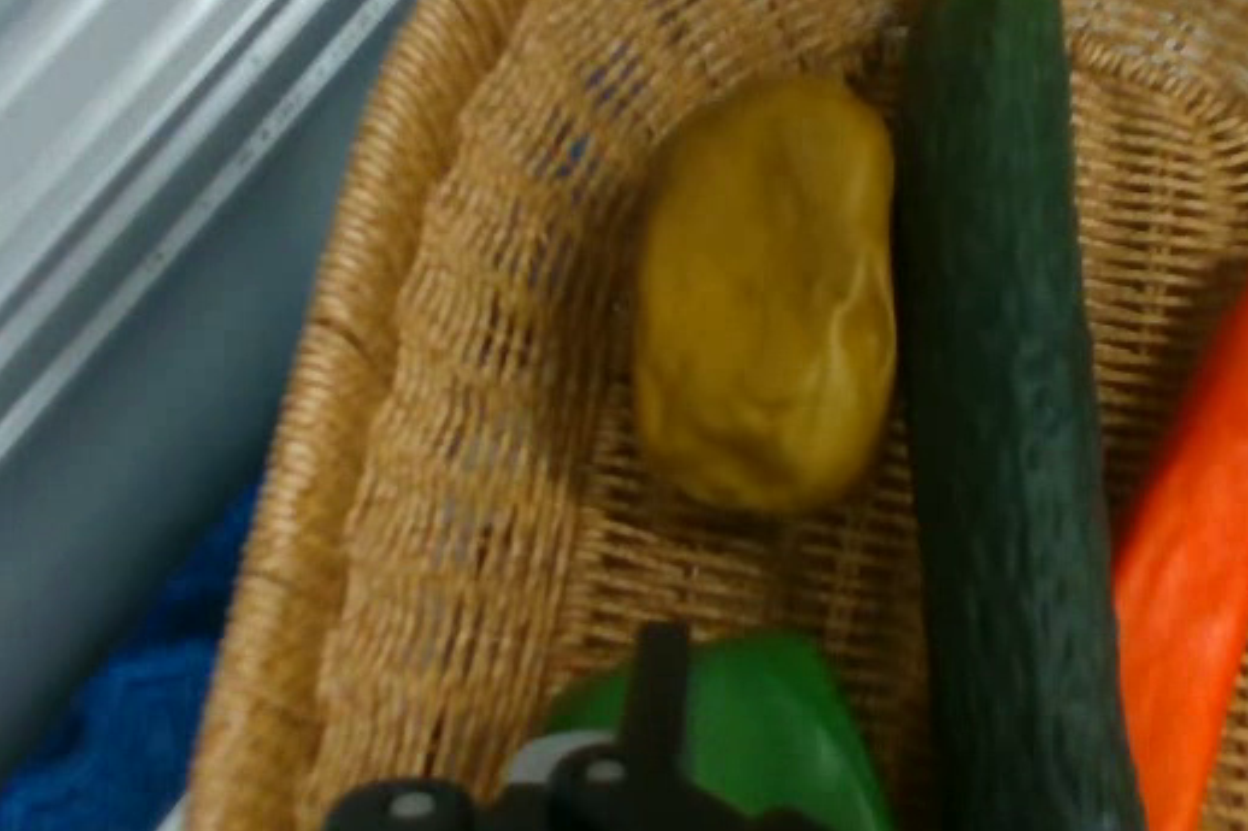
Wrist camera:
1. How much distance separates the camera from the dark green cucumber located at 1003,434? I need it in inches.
10.4 in
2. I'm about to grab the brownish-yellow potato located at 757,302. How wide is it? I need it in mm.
50 mm
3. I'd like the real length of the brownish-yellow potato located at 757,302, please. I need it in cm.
8.8 cm
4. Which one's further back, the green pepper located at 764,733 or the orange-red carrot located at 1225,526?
the orange-red carrot
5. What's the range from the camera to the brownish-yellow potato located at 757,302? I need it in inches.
11.1 in
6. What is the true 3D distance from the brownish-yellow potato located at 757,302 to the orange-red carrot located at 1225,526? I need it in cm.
10.3 cm
